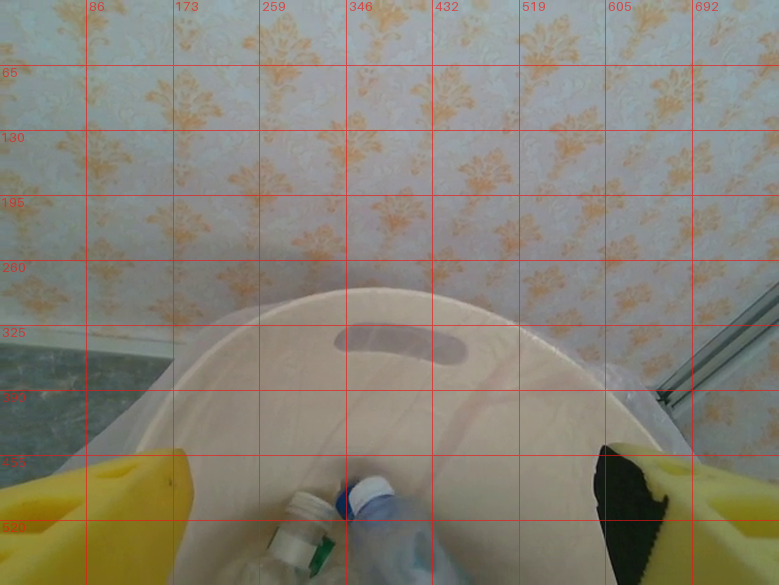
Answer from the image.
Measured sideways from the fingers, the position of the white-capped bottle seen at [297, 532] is 75 mm left.
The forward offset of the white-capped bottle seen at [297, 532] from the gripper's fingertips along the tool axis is 196 mm.
